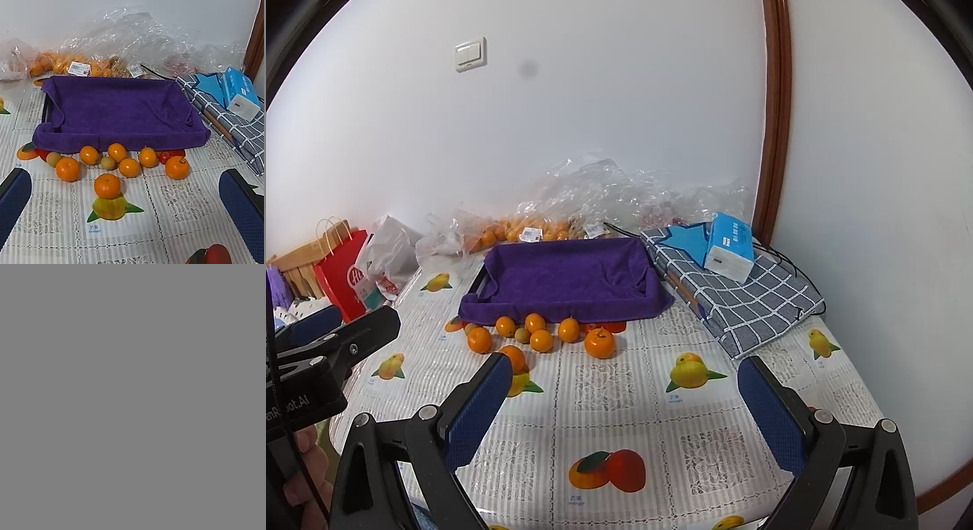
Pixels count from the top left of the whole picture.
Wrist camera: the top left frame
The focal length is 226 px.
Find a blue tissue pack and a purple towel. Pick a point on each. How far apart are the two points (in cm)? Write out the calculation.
Blue tissue pack: pixel (239, 94), depth ≈ 50.3 cm
Purple towel: pixel (118, 108), depth ≈ 51.8 cm
Offset in the image plane ≈ 29.8 cm
Depth offset = 51.8 - 50.3 = 1.5 cm
Distance = sqrt(offset in the image plane^2 + depth offset^2) = sqrt(29.8^2 + 1.5^2) = 29.8 cm
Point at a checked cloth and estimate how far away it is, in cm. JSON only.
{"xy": [252, 125], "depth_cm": 52.3}
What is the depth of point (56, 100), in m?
0.473
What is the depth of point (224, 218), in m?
0.316
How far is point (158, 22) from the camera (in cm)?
67.2
